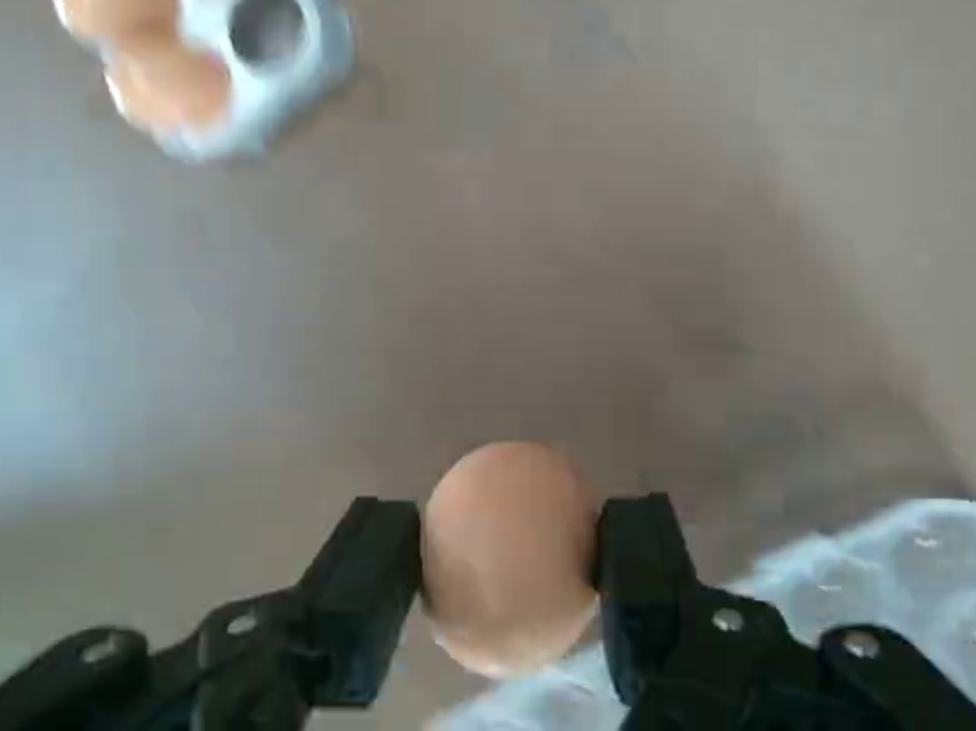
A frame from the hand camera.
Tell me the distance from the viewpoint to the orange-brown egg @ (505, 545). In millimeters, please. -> About 126 mm
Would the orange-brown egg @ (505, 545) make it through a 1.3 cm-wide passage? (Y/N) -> N
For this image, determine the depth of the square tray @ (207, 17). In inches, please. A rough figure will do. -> About 12 in
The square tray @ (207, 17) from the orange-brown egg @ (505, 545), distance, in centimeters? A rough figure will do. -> About 30 cm
